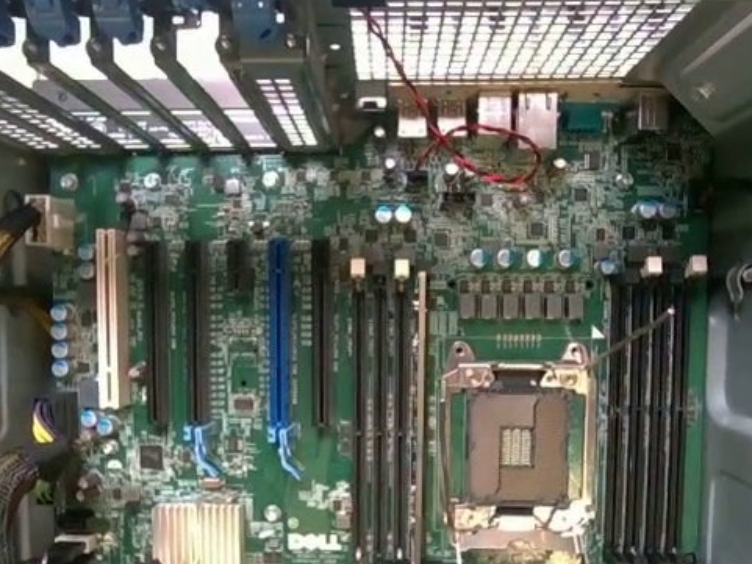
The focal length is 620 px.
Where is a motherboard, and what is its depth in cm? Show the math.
Position in the image: (344, 361)
Edges: (79, 418), (702, 377)
Size in the image = √((702 − 79)² + (418 − 377)²) = 624 px
Physical size ≈ 30.6 cm
Depth = focal length × physical size / size in the image = 620 × 30.6 / 624 = 30.4 cm
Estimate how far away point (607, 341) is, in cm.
30.0
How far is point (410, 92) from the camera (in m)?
0.268
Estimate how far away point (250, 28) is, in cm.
18.1
